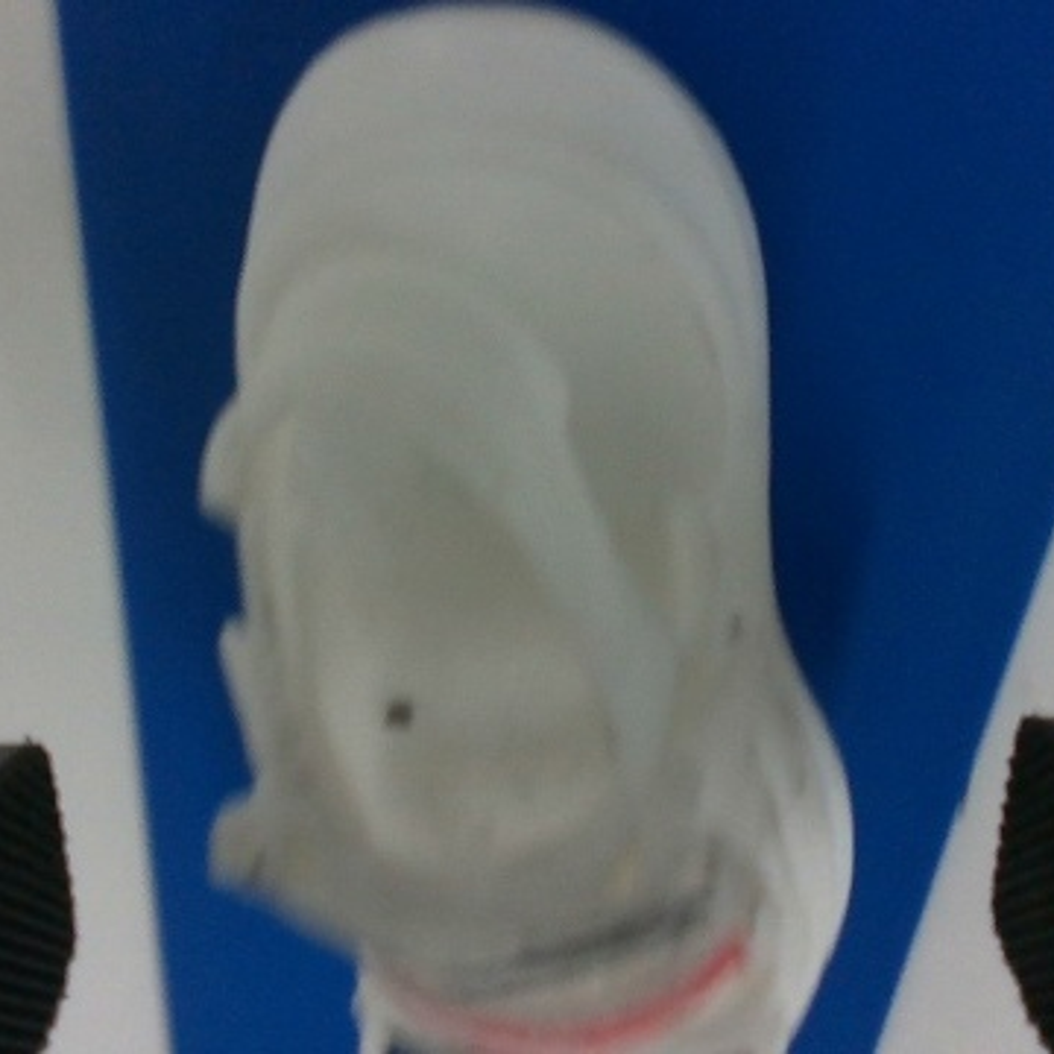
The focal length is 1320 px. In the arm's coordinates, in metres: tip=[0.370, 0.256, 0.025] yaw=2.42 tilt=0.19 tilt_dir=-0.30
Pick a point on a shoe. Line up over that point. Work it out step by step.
Shoe: pixel (516, 557)
Going straight down, the gripper lands at: (564, 809)
Error right in the image ≈ -0.006 m
Error up in the image ≈ 0.024 m
Image right, in the arm's axes = (cos(yaw), sin(yaw)) = (cos(2.42), sin(2.42)) = (-0.751, 0.661)
Image up, in the arm's axes = (-sin(yaw), cos(yaw)) = (-0.661, -0.751)
Move = error right * image right + error up * image up = -0.006 * (-0.751, 0.661) + 0.024 * (-0.661, -0.751) = (-0.011, -0.022) m
New position = tip + move = (0.370, 0.256) + (-0.011, -0.022) = (0.359, 0.234) m
Length of the move = sqrt((-0.011)^2 + (-0.022)^2) = 0.025 m
Lined up already (within 0.02 m)? 0.025 >= 0.02, so no
